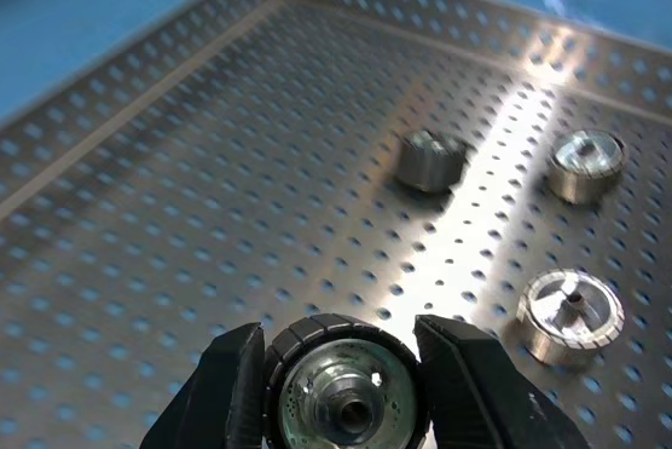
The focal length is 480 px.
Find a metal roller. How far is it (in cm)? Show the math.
Position in the image: (568, 314)
Opposite edges: (527, 348), (603, 284)
Apparent span = √((603 − 527)² + (348 − 284)²) = 99 px
True span ≈ 4.4 cm
Depth = focal length × true span / apparent span = 480 × 4.4 / 99 = 21.3 cm
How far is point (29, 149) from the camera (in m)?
0.284
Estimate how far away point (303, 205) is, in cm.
28.5
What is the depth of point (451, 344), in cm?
8.0
